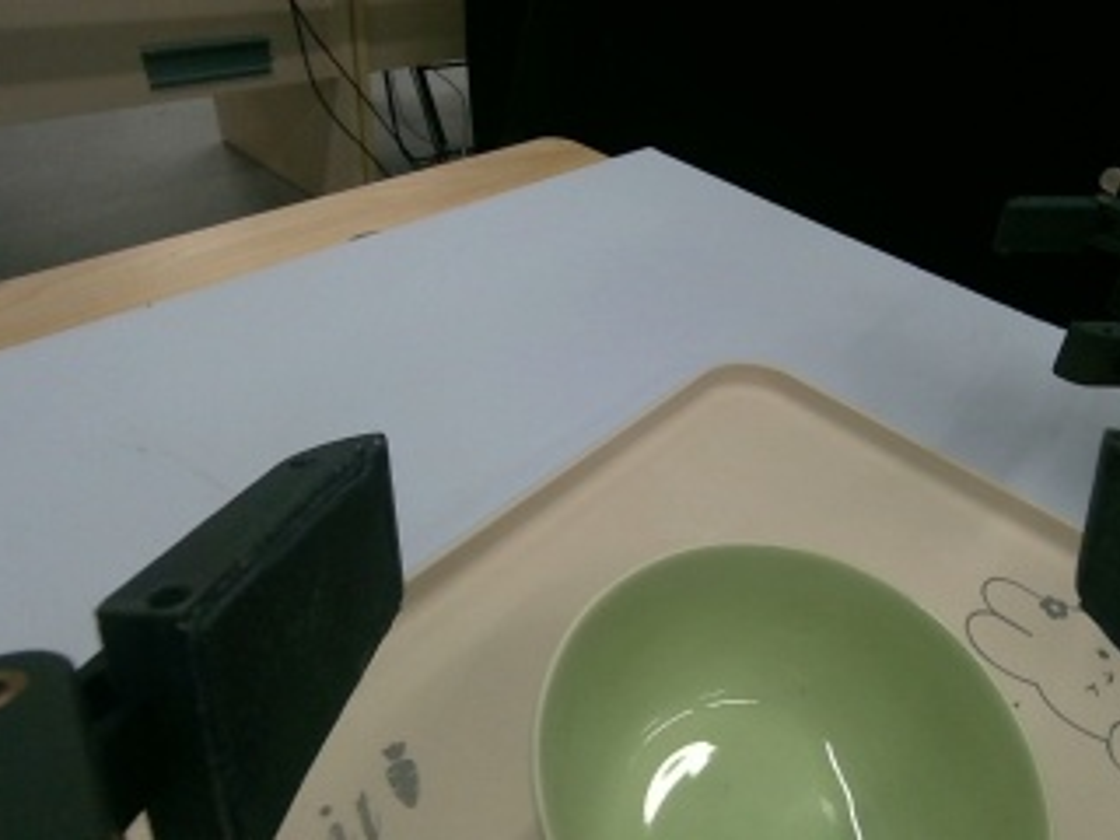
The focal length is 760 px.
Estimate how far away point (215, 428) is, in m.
0.315
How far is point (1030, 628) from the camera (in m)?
0.297
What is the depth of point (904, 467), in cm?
36.3
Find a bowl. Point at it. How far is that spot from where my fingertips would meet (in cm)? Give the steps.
Where the fingertips would meet: at (719, 470), depth ≈ 11.4 cm
Bowl: at (789, 719), depth ≈ 24.3 cm
Forward = object depth − fingertip depth = 24.3 − 11.4 = 12.9 cm
Right of the fingertips ≈ 3.3 cm
Down from the fingertips ≈ 8.8 cm
Total distance = √(forward² + right² + down²) = √(12.9² + 3.3² + 8.8²) = 16.0 cm
